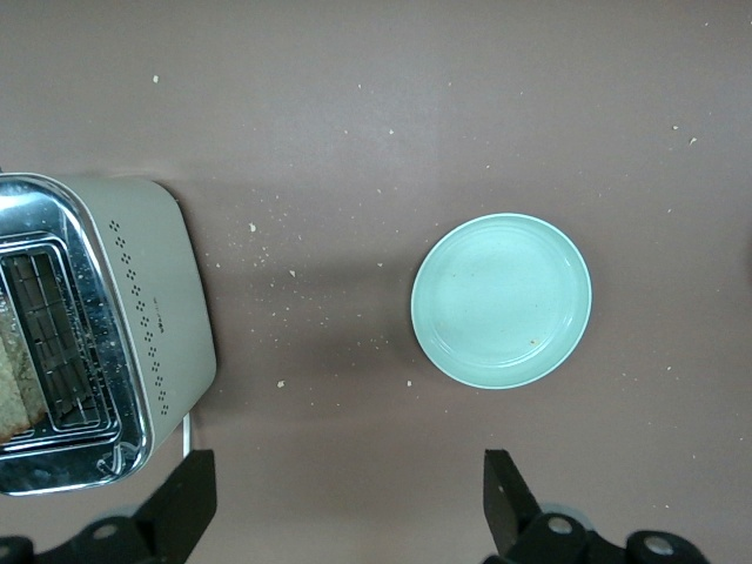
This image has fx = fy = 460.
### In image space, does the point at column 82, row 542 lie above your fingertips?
No.

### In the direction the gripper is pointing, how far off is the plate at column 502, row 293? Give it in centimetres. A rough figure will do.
About 35cm along the axis.

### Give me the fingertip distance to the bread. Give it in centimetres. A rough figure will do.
The fingertips are 31cm from the bread.

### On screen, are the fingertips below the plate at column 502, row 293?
Yes.

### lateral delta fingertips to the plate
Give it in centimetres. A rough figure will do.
Close to 15cm to the right.

